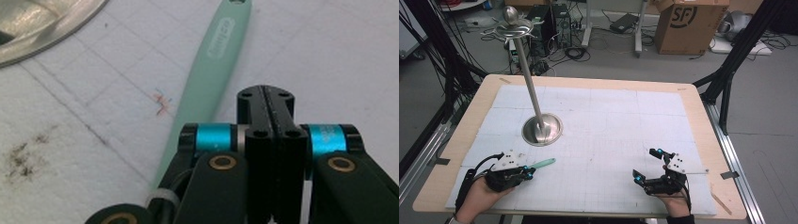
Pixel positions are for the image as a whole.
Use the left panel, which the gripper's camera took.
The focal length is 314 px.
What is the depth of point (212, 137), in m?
0.079
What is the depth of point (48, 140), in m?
0.124
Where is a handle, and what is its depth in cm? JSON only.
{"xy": [218, 61], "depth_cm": 13.8}
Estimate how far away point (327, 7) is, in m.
0.161
